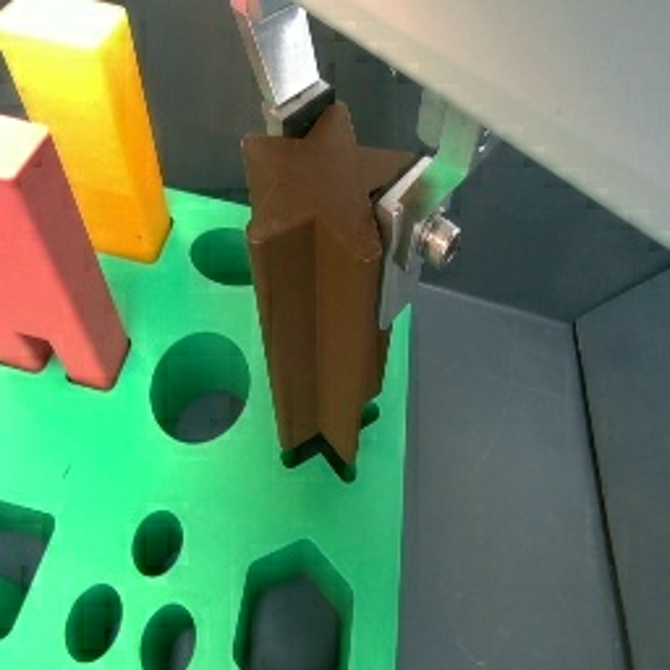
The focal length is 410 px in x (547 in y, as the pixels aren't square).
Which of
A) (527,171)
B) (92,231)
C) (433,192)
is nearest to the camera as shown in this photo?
(433,192)

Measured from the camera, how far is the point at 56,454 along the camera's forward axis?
0.20 metres

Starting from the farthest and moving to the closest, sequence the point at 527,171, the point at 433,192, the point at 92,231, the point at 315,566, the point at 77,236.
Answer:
the point at 527,171
the point at 92,231
the point at 315,566
the point at 77,236
the point at 433,192

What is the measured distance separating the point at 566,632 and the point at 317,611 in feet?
0.46

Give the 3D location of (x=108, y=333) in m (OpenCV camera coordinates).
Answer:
(-0.111, 0.000, 0.207)

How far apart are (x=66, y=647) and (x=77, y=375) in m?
0.10

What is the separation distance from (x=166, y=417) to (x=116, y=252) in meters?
0.08

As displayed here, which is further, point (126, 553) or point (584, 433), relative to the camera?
point (584, 433)

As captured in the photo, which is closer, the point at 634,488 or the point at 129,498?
the point at 129,498

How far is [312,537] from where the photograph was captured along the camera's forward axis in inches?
7.47

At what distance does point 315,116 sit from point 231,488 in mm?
132

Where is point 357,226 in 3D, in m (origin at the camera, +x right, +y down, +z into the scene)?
(0.008, -0.023, 0.114)

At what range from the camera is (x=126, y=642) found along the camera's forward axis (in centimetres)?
16.5

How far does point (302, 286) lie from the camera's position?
12.9 centimetres

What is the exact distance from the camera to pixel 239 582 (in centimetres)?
17.8

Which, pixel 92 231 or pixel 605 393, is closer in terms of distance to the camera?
pixel 92 231

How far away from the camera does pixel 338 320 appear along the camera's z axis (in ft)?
0.43

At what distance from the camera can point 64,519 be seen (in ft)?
0.60

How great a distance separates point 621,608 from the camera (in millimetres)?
236

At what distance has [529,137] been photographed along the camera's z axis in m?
0.07

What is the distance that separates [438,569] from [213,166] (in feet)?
0.89

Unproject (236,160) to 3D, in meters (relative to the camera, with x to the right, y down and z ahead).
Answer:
(-0.071, -0.102, 0.319)

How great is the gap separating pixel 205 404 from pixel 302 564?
0.10 metres
